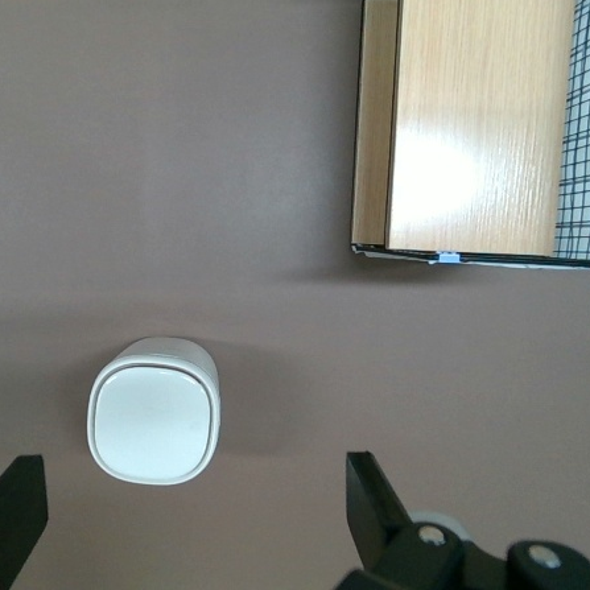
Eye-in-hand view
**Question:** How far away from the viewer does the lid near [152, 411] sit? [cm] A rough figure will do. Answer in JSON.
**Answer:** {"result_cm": 51}

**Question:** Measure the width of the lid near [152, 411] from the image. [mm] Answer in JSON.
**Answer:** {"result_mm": 123}

